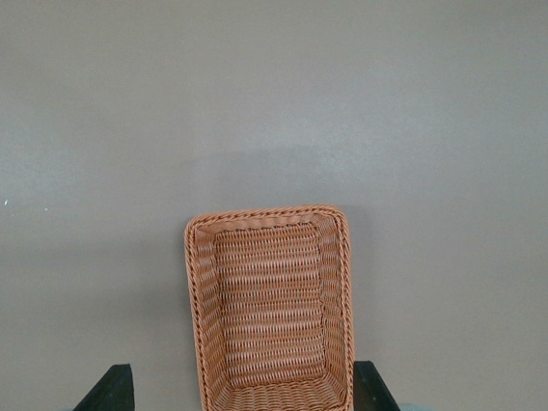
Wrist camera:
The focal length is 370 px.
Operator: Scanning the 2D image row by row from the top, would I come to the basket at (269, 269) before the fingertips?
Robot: Yes.
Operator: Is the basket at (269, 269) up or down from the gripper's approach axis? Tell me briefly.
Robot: Move down.
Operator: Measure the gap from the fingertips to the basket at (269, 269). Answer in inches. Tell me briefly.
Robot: Distance is 17.6 inches.
